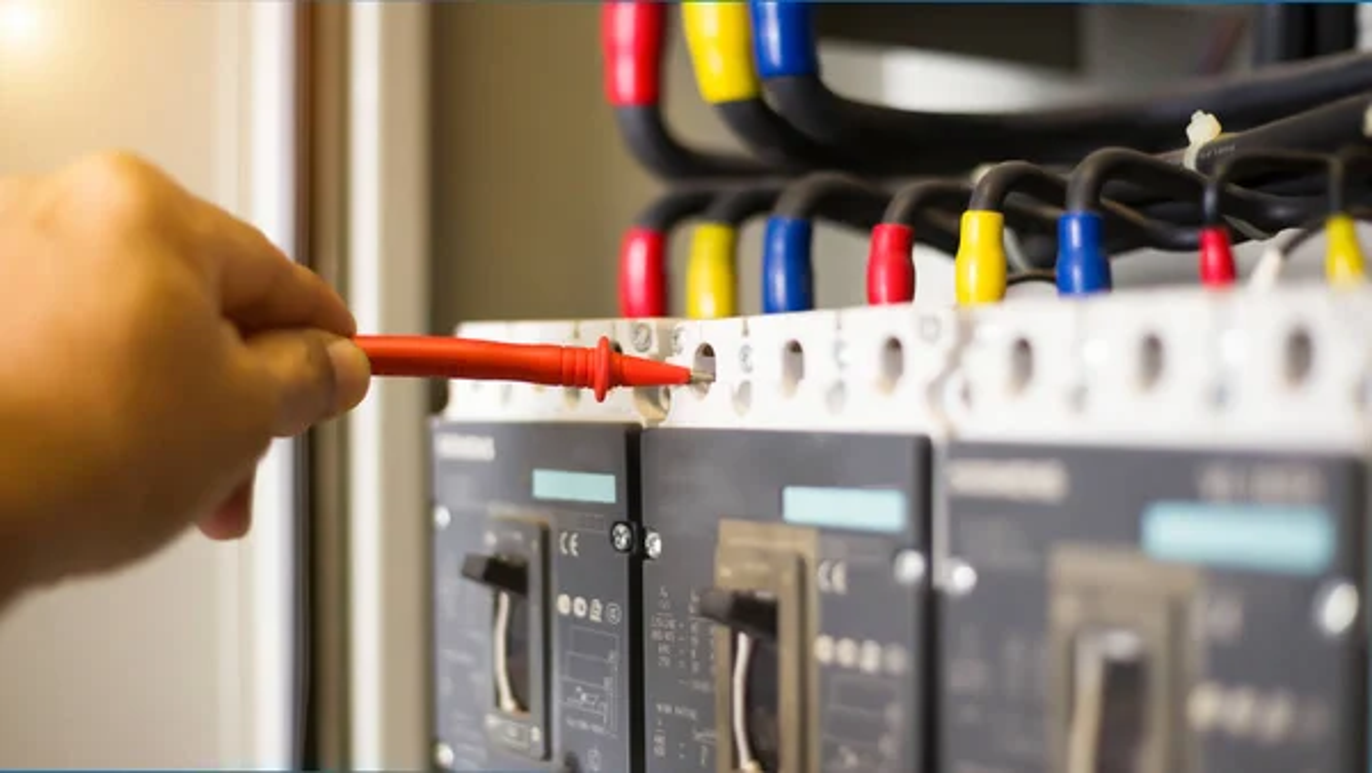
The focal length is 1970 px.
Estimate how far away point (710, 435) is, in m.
0.65
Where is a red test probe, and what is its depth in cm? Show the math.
Pixel: (522, 364)
Endpoints: (357, 341), (710, 378)
Apparent size = sqrt((710 - 357)^2 + (378 - 341)^2) = 355 px
Actual size ≈ 11.7 cm
Distance = focal length * actual size / apparent size = 1970 * 11.7 / 355 = 64.9 cm
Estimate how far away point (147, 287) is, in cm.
55.0
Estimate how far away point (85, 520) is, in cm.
54.9
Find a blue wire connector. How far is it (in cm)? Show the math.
Pixel: (787, 266)
Endpoints: (783, 312), (787, 218)
Apparent size = sqrt((787 - 783)^2 + (312 - 218)^2) = 94 px
Actual size ≈ 3.6 cm
Distance = focal length * actual size / apparent size = 1970 * 3.6 / 94 = 75.4 cm
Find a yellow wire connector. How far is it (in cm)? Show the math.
Pixel: (982, 259)
Endpoints: (977, 305), (984, 211)
Apparent size = sqrt((984 - 977)^2 + (305 - 211)^2) = 94 px
Actual size ≈ 3.1 cm
Distance = focal length * actual size / apparent size = 1970 * 3.1 / 94 = 65.0 cm
